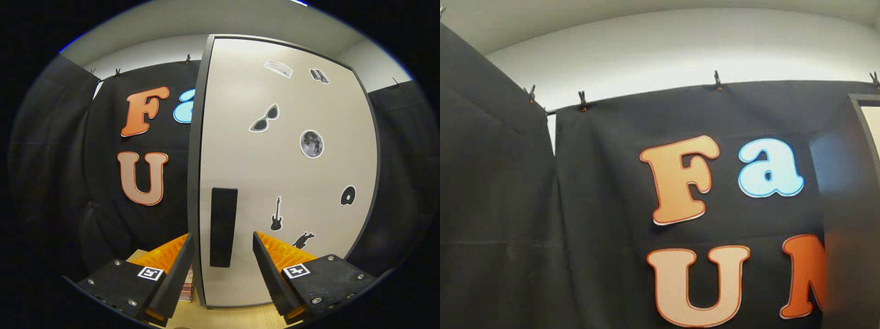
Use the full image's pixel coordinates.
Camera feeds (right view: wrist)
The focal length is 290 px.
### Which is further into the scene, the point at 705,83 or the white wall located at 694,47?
The white wall located at 694,47.

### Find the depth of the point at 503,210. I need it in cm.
64 centimeters.

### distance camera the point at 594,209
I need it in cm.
104 centimeters.

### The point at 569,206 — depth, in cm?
102 centimeters.

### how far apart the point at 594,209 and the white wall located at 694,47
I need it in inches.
63 inches.

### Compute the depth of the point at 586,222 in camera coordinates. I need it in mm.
1010 millimeters.

